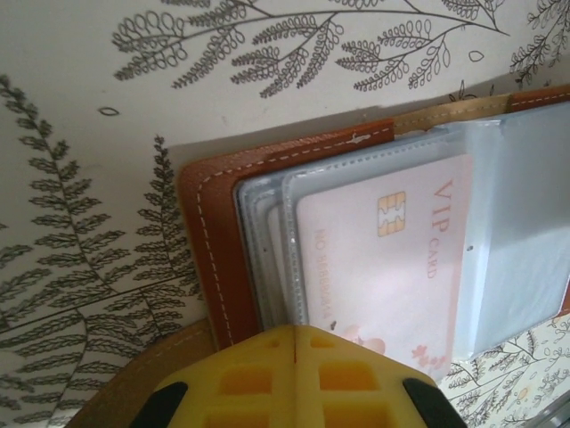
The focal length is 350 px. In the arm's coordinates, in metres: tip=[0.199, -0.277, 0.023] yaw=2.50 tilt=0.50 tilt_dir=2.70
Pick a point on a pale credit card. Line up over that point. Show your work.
Pale credit card: pixel (383, 238)
Spot straight below the gripper: (277, 320)
Gap right in the image ≈ 0.026 m
Gap up in the image ≈ 0.026 m
Image right, in the arm's axes = (cos(yaw), sin(yaw)) = (cos(2.50), sin(2.50)) = (-0.801, 0.598)
Image up, in the arm's axes = (-sin(yaw), cos(yaw)) = (-0.598, -0.801)
Move = gap right · image right + gap up · image up = 0.026 · (-0.801, 0.598) + 0.026 · (-0.598, -0.801) = (-0.036, -0.005) m
New position = tip + move = (0.199, -0.277) + (-0.036, -0.005) = (0.163, -0.282) m
Length of the move = √((-0.036)² + (-0.005)²) = 0.036 m
Lined up before the move (within 0.02 m)? 0.036 ≥ 0.02, so no
